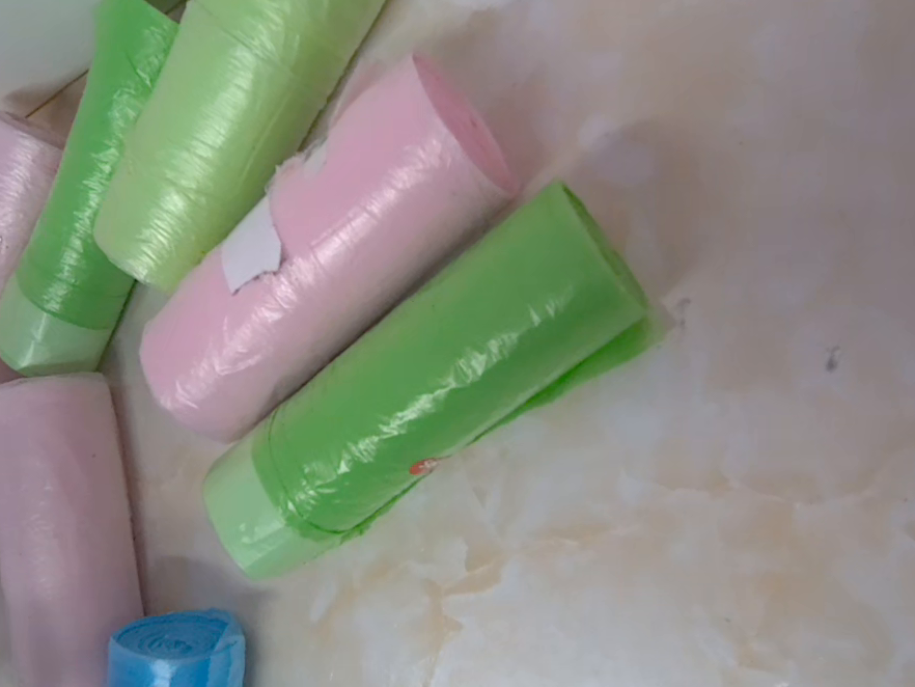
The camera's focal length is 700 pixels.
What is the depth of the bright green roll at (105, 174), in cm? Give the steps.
True size ~ 14.4 cm
Edge pixels: (38, 374), (161, 12)
Size in pixels = sqrt((161 - 38)**2 + (374 - 12)**2) = 382 px
Depth = focal length * true size / size in pixels = 700 * 14.4 / 382 = 26.4 cm
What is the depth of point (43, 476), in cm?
27.6
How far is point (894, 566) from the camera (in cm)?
17.3
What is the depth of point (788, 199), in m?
0.186
